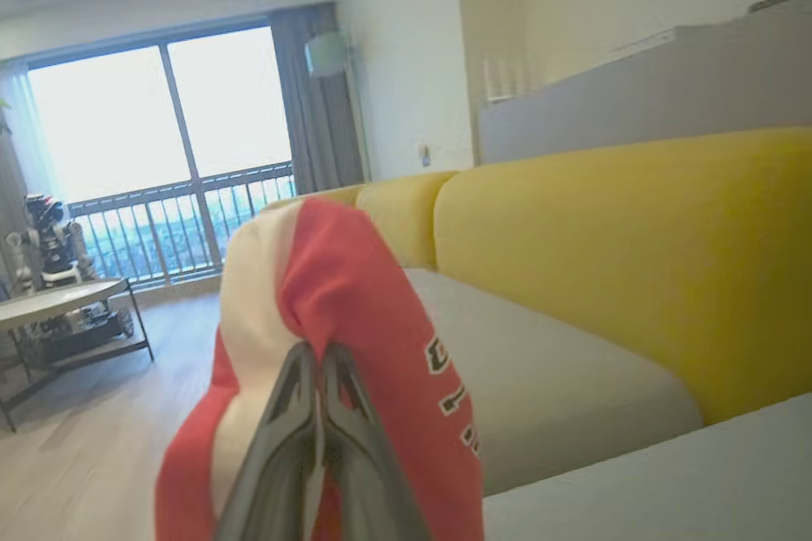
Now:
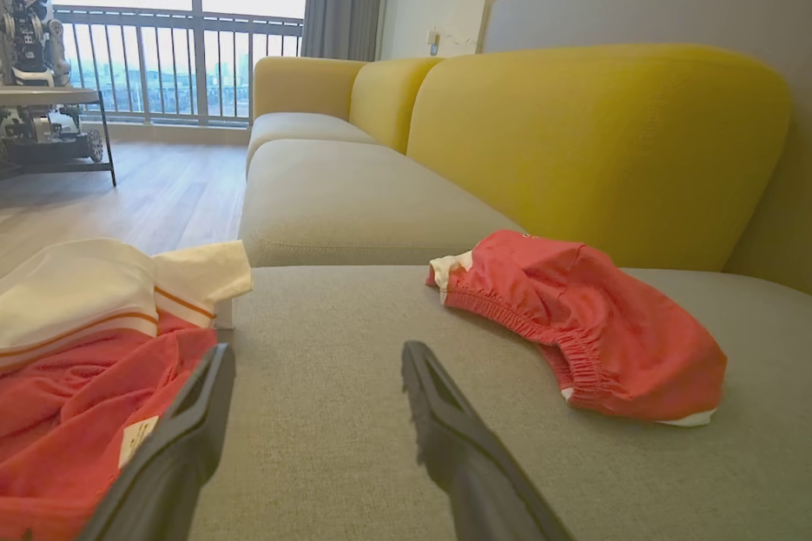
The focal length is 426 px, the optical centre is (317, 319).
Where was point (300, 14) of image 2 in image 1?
[287, 157]
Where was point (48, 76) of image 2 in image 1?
[74, 272]
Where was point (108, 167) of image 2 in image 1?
[144, 343]
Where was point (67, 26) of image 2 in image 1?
[82, 218]
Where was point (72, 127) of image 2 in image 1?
[102, 308]
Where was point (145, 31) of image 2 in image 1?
[152, 206]
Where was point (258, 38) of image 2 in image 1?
[254, 186]
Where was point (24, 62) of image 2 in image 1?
[51, 265]
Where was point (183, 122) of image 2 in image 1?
[201, 274]
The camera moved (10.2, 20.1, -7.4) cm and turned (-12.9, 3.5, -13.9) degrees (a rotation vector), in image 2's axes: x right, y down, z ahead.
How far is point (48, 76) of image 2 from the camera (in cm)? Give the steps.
Match in image 1: (74, 272)
Lens distortion: too large to triangulate
Depth: about 235.0 cm
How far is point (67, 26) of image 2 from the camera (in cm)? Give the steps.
Match in image 1: (82, 218)
Lens distortion: too large to triangulate
Depth: about 331.1 cm
